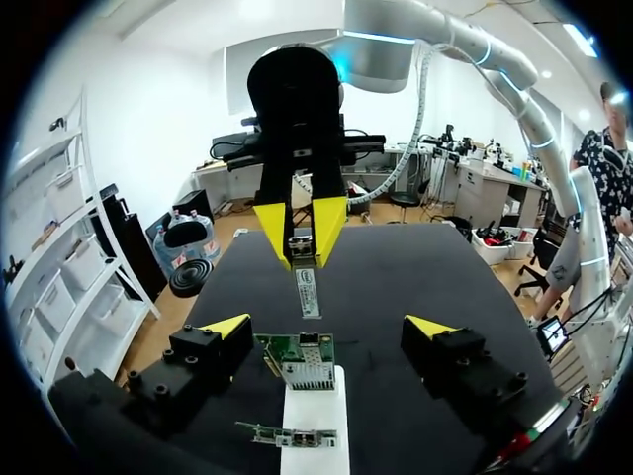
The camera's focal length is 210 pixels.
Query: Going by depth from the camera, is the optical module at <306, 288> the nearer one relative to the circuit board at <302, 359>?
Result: yes
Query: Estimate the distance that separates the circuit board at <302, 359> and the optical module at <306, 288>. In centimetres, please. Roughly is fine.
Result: About 9 centimetres apart.
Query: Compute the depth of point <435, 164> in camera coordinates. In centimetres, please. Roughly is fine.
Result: Close to 217 centimetres.
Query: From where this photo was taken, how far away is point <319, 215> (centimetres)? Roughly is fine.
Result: About 13 centimetres from the camera.
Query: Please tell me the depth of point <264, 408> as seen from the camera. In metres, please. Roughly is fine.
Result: 0.20 metres from the camera.
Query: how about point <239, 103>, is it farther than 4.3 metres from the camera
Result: no
